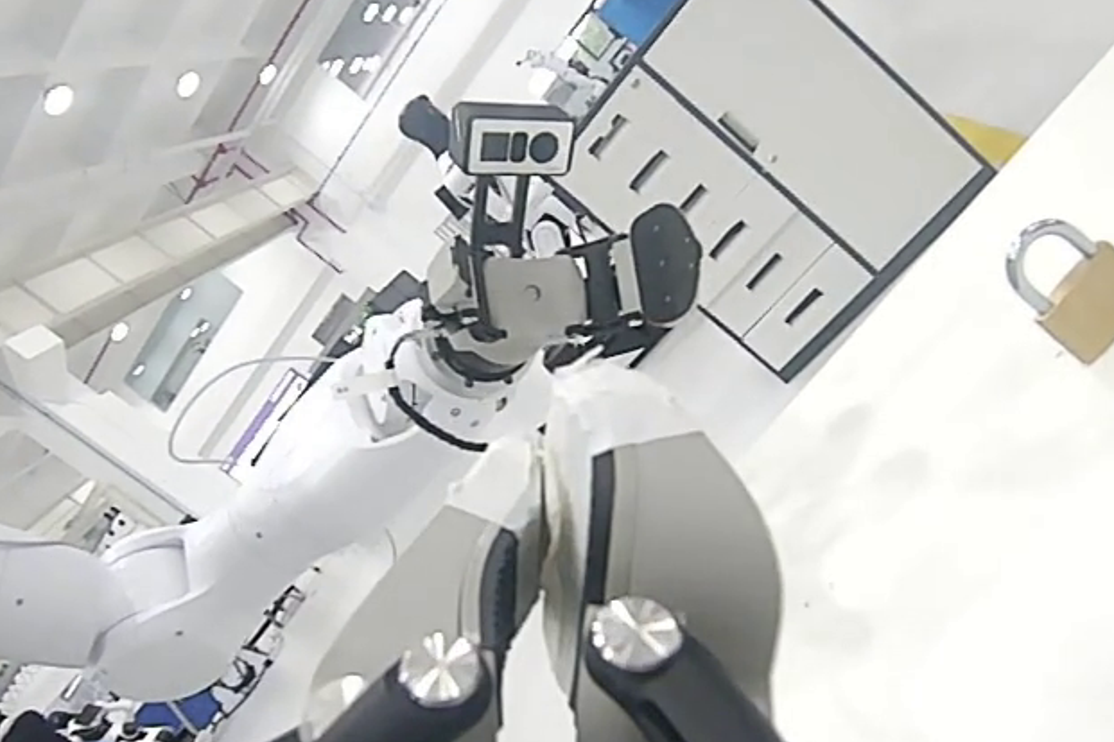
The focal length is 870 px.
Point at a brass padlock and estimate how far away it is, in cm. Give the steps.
Pixel: (1102, 291)
Edge pixels: (1038, 318), (1107, 243)
Apparent size = sqrt((1107 - 1038)^2 + (318 - 243)^2) = 102 px
Actual size: about 4.3 cm
Distance from the camera = focal length * actual size / apparent size = 870 * 4.3 / 102 = 36.7 cm
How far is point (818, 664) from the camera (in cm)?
41.9
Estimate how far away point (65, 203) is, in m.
5.73
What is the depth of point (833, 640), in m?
0.42
